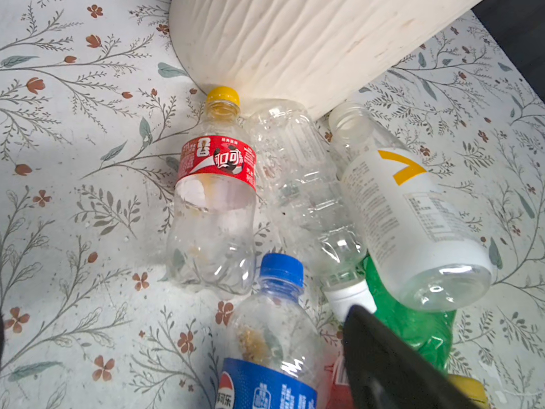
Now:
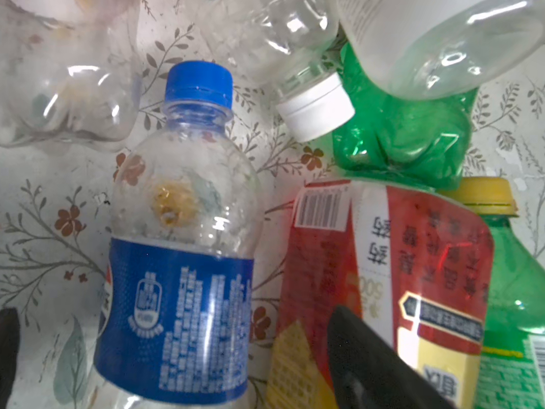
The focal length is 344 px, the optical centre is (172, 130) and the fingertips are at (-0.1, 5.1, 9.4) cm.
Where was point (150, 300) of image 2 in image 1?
[263, 401]
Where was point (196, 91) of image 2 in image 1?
[281, 273]
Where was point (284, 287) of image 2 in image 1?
out of view
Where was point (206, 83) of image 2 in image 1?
[289, 269]
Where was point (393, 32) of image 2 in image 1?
[400, 267]
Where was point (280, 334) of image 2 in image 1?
out of view
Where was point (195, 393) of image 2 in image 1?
out of view
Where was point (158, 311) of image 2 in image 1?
out of view
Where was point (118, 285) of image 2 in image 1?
[238, 389]
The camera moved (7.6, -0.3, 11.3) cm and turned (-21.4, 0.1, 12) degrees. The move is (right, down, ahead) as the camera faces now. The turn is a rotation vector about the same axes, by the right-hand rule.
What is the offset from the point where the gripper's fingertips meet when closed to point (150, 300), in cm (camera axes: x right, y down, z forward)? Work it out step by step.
Same point in image 1: (263, 401)
Lens distortion: small
With the camera's turn undone = (263, 401) rotated by (21.4, -0.1, -12) degrees = (280, 216)
Disparity in x = 280 - 150 = 130 px
Pixels from centre = 280 - 172 = 108 px
Depth = (focal length · move right - pixels from centre · move ahead) / disparity = (344 · 7.6 - 108 · 11.3) / 130 = (2614.4 - 1220.4) / 130 = 1394 / 130 = 10.7 cm
Right of the camera ≈ -0.7 cm
Down from the camera ≈ 4.9 cm
Offset = (right, down, depth) - fingertips = (-0.7, 4.9, 10.7) - (-0.1, 5.1, 9.4) = (-0.6, -0.2, 1.3) cm
Would the fingertips close on that exact spot? maybe
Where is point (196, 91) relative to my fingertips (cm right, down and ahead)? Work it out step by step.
Same point in image 1: (281, 273)
Lens distortion: small
With the camera's turn undone = (281, 273) rotated by (21.4, -0.1, -12) degrees = (286, 114)
Disparity in x = 286 - 196 = 90 px
Pixels from centre = 286 - 172 = 114 px
Depth = (focal length · move right - pixels from centre · move ahead) / disparity = (344 · 7.6 - 114 · 11.3) / 90 = (2614.4 - 1288.2) / 90 = 1326.2 / 90 = 14.7 cm
Right of the camera = (x - centre x) · depth / focal length = (196 - 172) · 14.7 / 344 = 1.0 cm
Down from the camera = (y - centre y) · depth / focal length = (91 - 130) · 14.7 / 344 = -1.7 cm
Offset = (right, down, depth) - fingertips = (1.0, -1.7, 14.7) - (-0.1, 5.1, 9.4) = (1.1, -6.8, 5.3) cm
Would the fingertips close on that exact spot? no
